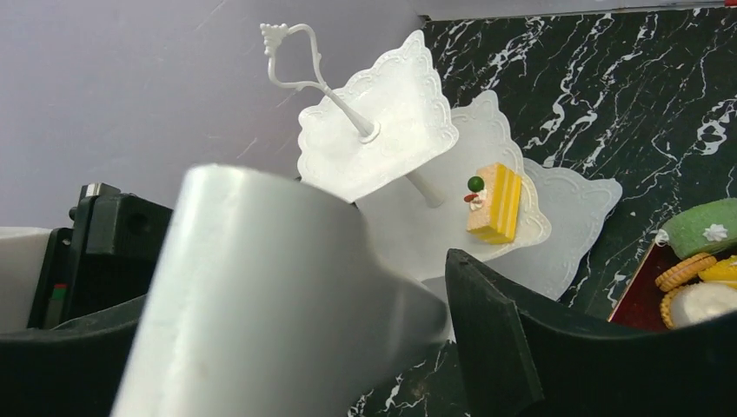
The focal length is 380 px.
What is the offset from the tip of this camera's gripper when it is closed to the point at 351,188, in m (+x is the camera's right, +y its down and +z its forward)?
(-0.006, -0.037, 0.150)

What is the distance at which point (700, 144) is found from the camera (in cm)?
39.7

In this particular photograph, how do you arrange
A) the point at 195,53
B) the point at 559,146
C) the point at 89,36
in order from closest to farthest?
the point at 559,146
the point at 89,36
the point at 195,53

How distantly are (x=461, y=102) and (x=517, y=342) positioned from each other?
61.7 centimetres

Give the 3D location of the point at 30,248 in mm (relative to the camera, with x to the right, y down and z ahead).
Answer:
(-109, 12, 120)

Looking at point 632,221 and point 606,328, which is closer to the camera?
point 606,328

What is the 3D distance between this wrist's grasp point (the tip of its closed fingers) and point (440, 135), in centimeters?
14.5

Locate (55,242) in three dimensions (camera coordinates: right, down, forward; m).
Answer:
(-0.107, 0.010, 0.127)

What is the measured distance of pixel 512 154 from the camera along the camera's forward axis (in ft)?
1.176

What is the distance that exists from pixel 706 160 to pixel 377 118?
35.0cm

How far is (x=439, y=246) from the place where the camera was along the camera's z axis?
1.222ft

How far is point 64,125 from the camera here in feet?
1.815

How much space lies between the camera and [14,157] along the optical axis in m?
0.532

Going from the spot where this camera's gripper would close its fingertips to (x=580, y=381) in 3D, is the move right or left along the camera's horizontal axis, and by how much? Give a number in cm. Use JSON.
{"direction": "right", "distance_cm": 4.0}

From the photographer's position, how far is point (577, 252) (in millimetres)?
404

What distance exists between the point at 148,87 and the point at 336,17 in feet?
1.244

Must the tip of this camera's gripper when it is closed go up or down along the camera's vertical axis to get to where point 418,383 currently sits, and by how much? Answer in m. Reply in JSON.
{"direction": "down", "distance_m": 0.193}

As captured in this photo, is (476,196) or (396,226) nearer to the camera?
(476,196)

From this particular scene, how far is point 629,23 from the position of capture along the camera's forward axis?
51.8 centimetres

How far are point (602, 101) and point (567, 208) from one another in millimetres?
167

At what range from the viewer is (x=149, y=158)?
0.636 metres

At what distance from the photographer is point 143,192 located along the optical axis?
64.7 cm

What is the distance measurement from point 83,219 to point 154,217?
0.022 meters

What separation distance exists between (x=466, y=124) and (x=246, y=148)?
1.525 feet

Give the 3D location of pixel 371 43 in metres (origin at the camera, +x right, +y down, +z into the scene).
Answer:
(0.005, -0.368, 0.821)

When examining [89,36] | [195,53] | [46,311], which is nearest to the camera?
[46,311]

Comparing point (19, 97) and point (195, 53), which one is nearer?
point (19, 97)
